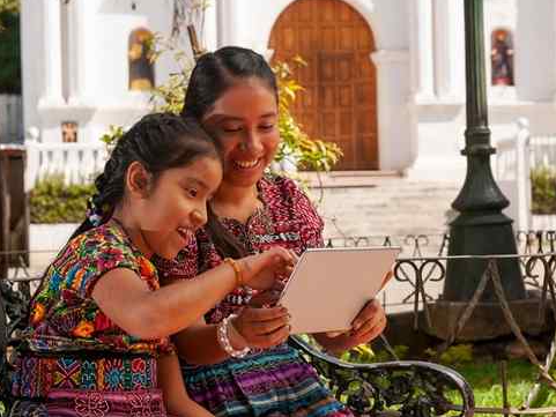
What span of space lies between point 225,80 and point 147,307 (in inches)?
34.9

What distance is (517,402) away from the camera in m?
6.67

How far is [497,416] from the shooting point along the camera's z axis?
607cm

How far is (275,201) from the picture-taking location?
11.7 ft

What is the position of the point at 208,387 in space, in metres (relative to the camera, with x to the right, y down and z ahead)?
(-0.20, 0.52, 3.29)

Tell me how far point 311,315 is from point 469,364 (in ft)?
16.1

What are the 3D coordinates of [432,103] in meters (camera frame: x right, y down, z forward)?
(3.23, -2.19, 23.52)

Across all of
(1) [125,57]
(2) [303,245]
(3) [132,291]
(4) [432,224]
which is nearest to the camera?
(3) [132,291]

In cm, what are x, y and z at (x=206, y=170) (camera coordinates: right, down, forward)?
(-18, -10, 290)

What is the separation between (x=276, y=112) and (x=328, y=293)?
0.65 m

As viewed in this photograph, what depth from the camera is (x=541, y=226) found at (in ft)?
63.7

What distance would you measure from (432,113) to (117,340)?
2117cm

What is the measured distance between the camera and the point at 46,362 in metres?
2.96

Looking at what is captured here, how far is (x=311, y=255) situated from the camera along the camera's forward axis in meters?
2.76

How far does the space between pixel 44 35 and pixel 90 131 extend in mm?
2126

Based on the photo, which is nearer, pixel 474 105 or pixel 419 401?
pixel 419 401

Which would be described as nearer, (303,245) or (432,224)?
(303,245)

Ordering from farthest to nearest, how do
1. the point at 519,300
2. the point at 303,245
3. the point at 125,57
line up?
the point at 125,57, the point at 519,300, the point at 303,245

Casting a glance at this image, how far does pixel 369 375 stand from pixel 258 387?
0.66 m

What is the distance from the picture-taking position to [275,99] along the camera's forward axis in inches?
133

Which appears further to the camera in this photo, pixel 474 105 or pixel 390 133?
pixel 390 133

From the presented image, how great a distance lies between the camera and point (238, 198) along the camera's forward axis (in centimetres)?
349

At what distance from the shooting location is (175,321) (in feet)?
8.85
